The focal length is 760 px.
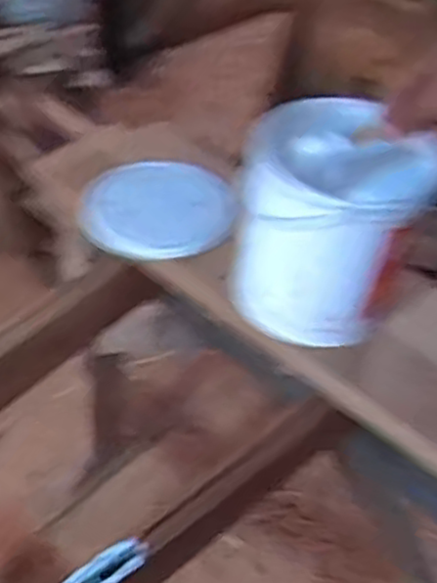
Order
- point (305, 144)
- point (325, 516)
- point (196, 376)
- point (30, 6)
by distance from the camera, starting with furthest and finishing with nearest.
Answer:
1. point (30, 6)
2. point (196, 376)
3. point (325, 516)
4. point (305, 144)

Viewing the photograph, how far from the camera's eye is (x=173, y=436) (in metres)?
1.640

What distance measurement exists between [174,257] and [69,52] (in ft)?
5.915

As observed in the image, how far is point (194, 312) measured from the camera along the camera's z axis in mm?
919

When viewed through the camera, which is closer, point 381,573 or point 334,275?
point 334,275

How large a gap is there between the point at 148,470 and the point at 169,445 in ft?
0.235

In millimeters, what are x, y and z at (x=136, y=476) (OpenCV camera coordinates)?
(-179, 406, 1625)

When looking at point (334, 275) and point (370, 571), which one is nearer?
point (334, 275)

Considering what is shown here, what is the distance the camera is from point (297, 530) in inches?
62.04

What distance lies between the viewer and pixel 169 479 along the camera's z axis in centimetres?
165.1

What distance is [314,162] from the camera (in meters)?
0.751

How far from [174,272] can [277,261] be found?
0.516 feet

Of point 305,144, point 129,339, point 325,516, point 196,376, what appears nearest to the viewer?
point 305,144

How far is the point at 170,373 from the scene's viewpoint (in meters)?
1.968

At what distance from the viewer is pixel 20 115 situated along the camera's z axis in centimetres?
169.1

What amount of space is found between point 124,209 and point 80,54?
1.693 meters

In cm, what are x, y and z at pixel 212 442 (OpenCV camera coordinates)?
(-1.3, 33.8, 167.5)

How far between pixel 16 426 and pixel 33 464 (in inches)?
3.74

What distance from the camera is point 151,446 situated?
162.9 cm

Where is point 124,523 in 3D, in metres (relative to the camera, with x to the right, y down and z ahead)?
(-0.204, 0.508, 1.613)

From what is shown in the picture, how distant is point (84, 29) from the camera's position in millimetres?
2363

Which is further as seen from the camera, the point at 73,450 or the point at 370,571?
the point at 73,450

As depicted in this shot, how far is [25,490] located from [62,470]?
0.091 metres
